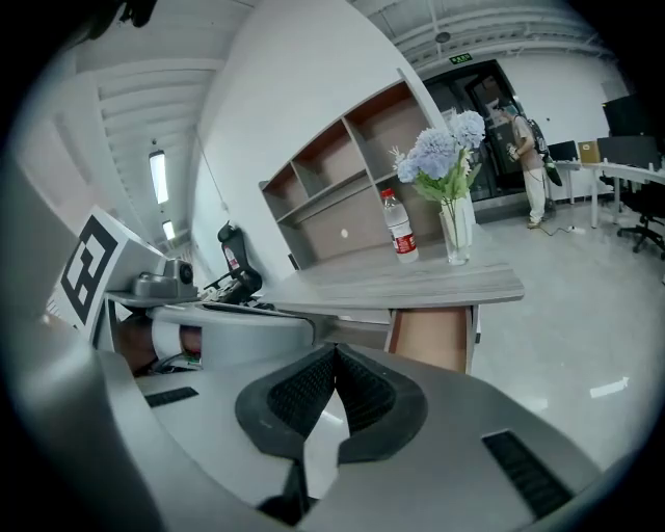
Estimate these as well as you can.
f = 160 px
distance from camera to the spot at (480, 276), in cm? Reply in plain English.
Relative to the camera, the spot at (480, 276) sits at a depth of 25.4 centimetres.

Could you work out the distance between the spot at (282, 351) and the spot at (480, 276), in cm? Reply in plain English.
The spot at (282, 351) and the spot at (480, 276) sit about 37.2 centimetres from each other.

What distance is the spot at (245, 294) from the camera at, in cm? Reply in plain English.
The distance between the lens and the spot at (245, 294) is 144.8 centimetres.

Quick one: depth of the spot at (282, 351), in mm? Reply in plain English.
The estimated depth of the spot at (282, 351) from the camera is 91 millimetres.

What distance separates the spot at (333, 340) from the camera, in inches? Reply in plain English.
From where the picture was taken, the spot at (333, 340) is about 36.2 inches away.

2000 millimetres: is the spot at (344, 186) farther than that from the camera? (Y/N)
N

